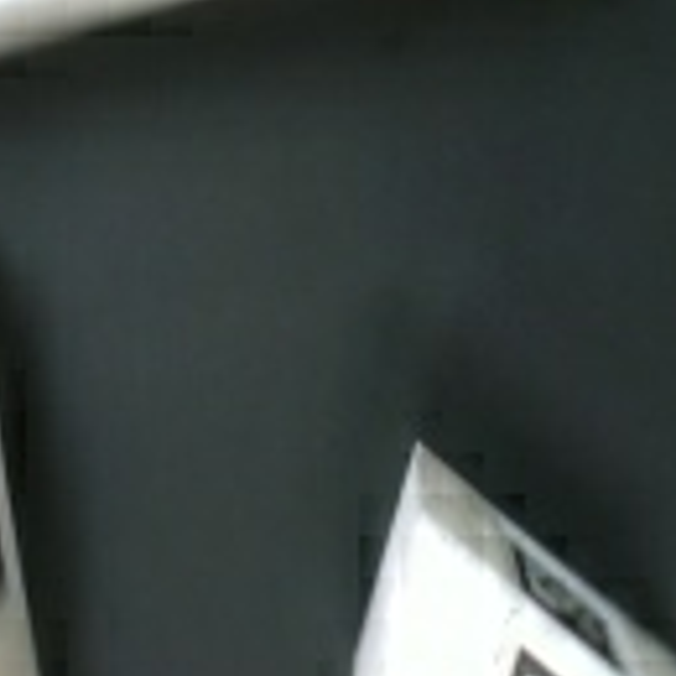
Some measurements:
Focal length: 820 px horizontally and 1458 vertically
Tell me how far into the scene the point at (392, 205) sits, measured from the camera.
[a] 17 cm
[b] 8 cm
[c] 4 cm
[a] 17 cm
I'd like the distance from the camera to the point at (657, 590).
[a] 17 cm
[b] 8 cm
[c] 33 cm
[a] 17 cm
Camera distance of the point at (418, 517)?
[a] 7 cm
[b] 14 cm
[b] 14 cm
Is the point at (460, 252) in excess of 30 cm from the lens?
[a] Yes
[b] No
[b] No
